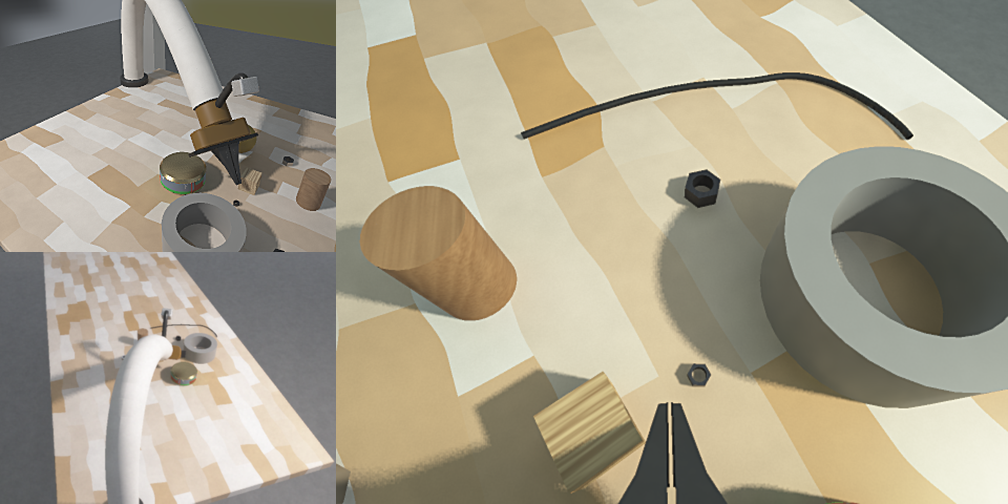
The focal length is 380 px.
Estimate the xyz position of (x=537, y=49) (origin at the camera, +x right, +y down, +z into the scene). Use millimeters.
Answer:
(-105, -159, 295)

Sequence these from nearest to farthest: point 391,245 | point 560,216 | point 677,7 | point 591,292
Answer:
point 391,245
point 591,292
point 560,216
point 677,7

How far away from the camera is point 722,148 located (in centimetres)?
24.8

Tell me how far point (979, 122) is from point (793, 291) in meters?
0.224

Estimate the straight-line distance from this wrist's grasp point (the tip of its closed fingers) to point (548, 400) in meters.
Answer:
0.061

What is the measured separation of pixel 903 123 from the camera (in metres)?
0.261

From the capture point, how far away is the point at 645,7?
1.063ft

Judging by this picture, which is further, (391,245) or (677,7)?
(677,7)

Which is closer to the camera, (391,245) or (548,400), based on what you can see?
(391,245)

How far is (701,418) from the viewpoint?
6.69 inches

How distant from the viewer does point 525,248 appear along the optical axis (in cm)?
21.0

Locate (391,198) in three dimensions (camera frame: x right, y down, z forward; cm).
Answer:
(-11.4, -2.2, 15.3)

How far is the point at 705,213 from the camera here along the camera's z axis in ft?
0.732

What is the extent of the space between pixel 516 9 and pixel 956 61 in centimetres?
216.2

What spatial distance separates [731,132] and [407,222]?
0.192 meters

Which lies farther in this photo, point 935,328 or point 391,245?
point 935,328

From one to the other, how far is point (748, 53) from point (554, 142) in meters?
0.168

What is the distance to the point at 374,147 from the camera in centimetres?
24.4

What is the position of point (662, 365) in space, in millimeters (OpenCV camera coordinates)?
(-5, 55, 181)

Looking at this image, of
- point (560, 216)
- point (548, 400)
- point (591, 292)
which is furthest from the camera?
point (560, 216)

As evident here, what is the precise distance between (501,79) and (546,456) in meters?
0.254

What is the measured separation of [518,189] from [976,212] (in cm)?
24.0

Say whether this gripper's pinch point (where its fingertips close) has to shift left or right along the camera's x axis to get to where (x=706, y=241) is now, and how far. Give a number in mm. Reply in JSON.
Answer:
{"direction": "right", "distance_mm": 21}

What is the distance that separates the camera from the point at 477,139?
0.816 feet

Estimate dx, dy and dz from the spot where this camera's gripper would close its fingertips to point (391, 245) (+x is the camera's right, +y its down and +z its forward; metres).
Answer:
(-0.106, -0.064, -0.005)

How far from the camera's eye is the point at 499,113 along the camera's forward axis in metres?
0.260
